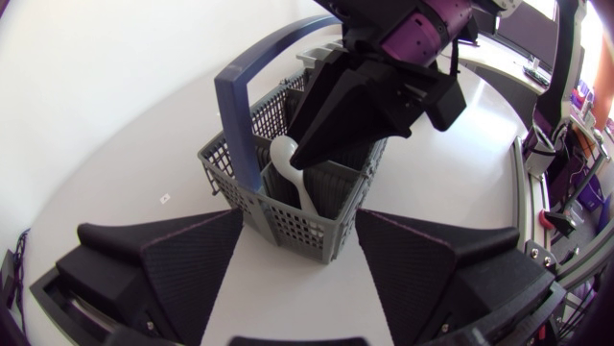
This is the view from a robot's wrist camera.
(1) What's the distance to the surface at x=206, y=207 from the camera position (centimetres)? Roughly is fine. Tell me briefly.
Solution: I'd say 30 cm.
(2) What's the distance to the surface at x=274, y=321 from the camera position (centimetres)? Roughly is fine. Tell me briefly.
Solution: I'd say 18 cm.
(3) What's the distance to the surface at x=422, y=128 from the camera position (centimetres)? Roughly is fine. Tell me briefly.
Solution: I'd say 38 cm.
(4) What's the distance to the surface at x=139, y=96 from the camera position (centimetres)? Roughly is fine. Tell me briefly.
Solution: I'd say 51 cm.
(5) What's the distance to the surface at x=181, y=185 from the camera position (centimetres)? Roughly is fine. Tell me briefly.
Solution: I'd say 33 cm.
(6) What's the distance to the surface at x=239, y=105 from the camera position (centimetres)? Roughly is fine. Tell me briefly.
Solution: I'd say 11 cm.
